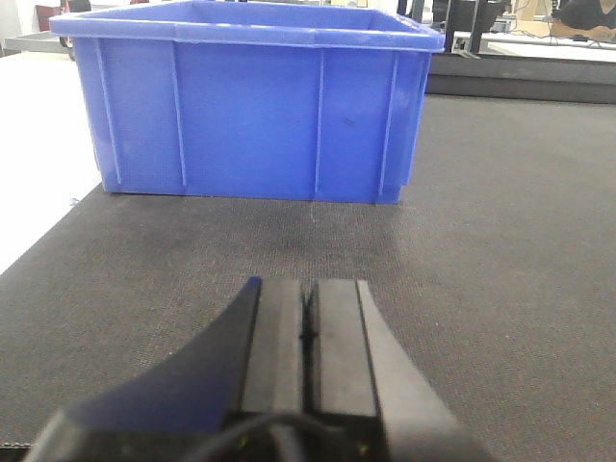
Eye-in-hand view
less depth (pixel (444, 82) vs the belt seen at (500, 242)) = The belt seen at (500, 242)
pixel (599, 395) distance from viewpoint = 11.0 inches
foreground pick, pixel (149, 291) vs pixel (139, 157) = Pixel (149, 291)
